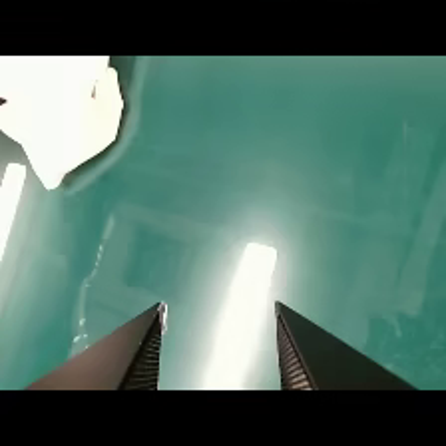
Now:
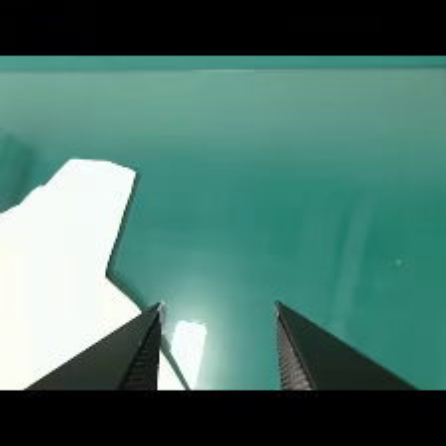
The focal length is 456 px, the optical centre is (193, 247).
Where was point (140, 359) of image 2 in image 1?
on the gripper
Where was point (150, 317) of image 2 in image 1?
on the gripper
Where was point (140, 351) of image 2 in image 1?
on the gripper
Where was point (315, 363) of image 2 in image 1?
on the gripper
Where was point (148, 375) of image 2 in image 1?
on the gripper
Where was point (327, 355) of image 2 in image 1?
on the gripper
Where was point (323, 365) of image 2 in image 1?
on the gripper
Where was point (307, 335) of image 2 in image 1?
on the gripper
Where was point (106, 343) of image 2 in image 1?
on the gripper
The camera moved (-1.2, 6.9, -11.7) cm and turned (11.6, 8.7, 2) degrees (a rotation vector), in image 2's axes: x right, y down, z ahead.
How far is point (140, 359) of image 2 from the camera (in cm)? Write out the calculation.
Same point in image 1: it moves with the camera, so can't triangulate
Depth ≈ 13.2 cm
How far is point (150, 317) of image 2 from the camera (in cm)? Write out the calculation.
Same point in image 1: it moves with the camera, so can't triangulate
Depth ≈ 15.1 cm
